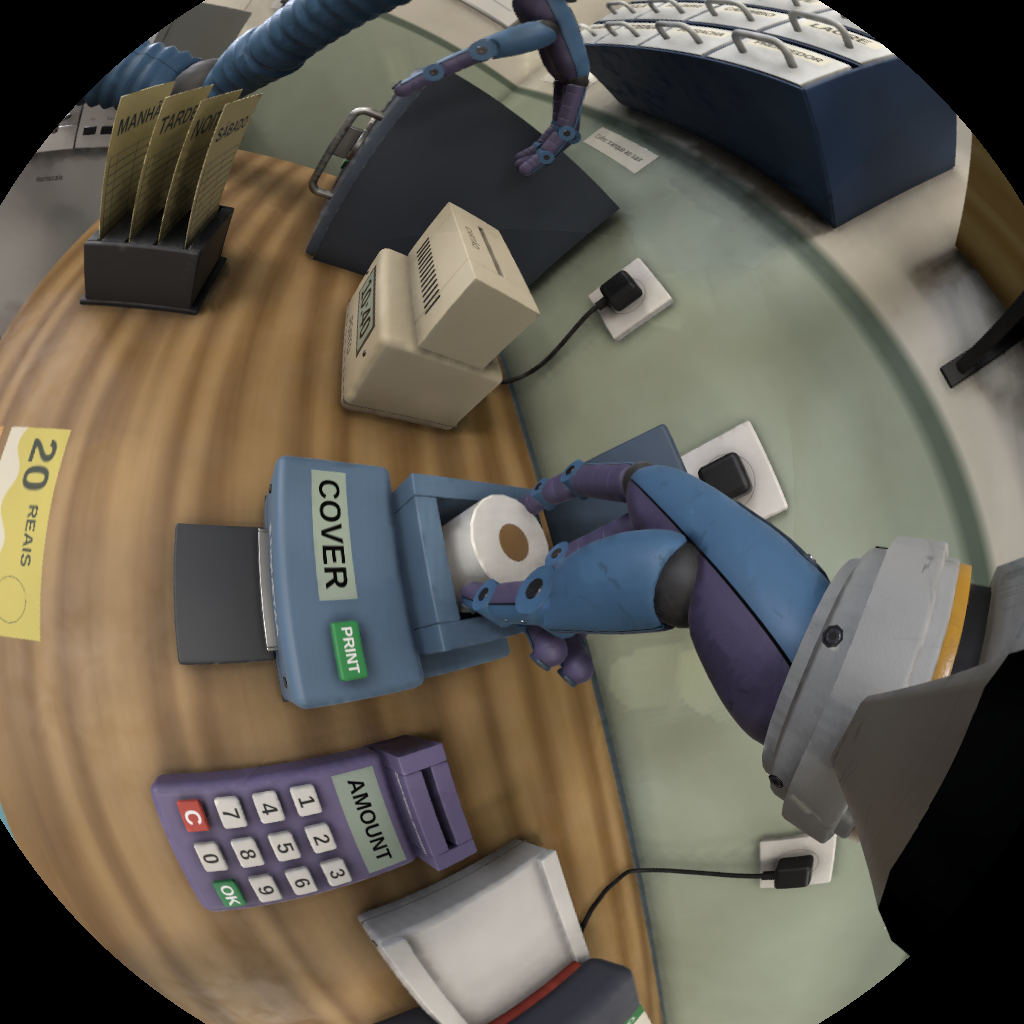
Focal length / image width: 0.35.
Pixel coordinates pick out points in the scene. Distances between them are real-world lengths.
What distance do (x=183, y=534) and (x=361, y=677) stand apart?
13.3 centimetres

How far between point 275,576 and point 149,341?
247mm

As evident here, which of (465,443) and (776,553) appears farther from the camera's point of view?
(465,443)

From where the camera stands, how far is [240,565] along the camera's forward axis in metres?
0.164

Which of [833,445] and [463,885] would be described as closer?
[463,885]

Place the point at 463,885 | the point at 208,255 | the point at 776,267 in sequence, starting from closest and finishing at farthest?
the point at 463,885 → the point at 208,255 → the point at 776,267

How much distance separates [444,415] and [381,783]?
0.985ft

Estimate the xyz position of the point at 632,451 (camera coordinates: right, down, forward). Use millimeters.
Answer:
(75, -38, 213)

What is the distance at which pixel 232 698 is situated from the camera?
145 millimetres

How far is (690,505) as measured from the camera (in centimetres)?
9.0

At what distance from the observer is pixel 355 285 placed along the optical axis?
346 mm

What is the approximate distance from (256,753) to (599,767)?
324 mm

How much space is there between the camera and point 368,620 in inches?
6.42

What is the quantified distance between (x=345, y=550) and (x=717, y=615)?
0.540 feet

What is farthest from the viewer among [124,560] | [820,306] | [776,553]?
[820,306]

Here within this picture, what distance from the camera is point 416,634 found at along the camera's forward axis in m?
0.180

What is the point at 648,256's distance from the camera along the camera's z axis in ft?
1.086

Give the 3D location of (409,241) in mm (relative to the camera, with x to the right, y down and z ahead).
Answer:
(-123, -325, 335)

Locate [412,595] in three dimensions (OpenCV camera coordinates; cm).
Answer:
(-5.3, 4.5, 18.4)

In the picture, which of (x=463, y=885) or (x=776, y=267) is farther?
(x=776, y=267)

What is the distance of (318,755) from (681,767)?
335 millimetres

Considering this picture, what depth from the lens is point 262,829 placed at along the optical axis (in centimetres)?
10.0

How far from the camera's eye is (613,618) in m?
0.092
